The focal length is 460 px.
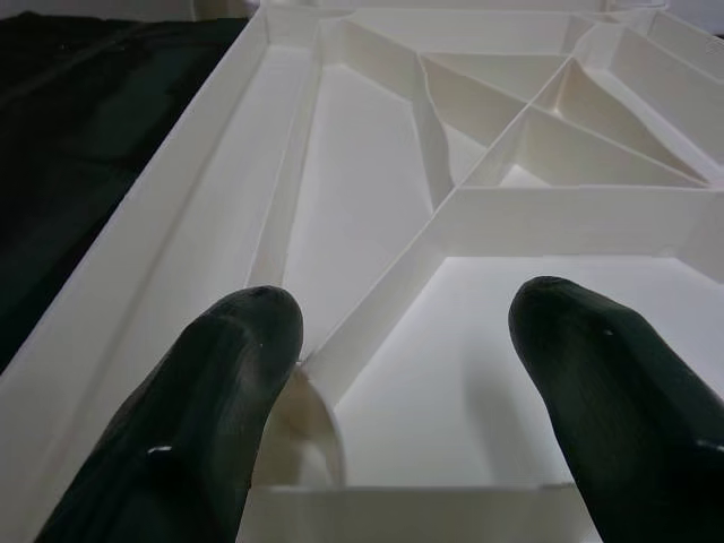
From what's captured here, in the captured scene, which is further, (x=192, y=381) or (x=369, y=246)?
(x=369, y=246)

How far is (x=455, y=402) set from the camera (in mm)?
130

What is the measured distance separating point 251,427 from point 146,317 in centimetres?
8.4

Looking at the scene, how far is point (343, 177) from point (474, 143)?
8.0cm

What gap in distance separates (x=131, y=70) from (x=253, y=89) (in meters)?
0.13

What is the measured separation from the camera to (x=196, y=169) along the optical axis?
0.20m

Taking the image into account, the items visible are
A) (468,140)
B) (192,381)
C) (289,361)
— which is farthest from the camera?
(468,140)

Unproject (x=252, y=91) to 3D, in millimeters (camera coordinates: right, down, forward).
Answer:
(-70, -109, 277)

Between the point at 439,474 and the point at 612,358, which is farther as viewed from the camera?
the point at 439,474

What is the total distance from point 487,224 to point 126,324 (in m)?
0.12

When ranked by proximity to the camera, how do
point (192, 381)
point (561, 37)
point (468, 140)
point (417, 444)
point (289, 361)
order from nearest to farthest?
point (192, 381), point (289, 361), point (417, 444), point (468, 140), point (561, 37)

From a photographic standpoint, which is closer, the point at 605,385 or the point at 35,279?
the point at 605,385

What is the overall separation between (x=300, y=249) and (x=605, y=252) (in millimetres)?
120

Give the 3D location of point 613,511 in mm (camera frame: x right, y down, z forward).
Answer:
(36, 35, 66)

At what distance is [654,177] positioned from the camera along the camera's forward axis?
0.635 ft

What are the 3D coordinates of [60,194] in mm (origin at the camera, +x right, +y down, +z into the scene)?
(-140, -35, 207)

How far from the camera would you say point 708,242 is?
0.581ft

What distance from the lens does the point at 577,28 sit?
340 millimetres

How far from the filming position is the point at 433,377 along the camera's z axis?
5.34 inches

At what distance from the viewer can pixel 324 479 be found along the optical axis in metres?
0.11

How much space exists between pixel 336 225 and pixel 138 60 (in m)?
0.28

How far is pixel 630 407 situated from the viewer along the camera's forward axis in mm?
63

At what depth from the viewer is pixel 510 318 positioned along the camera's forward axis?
10.4cm
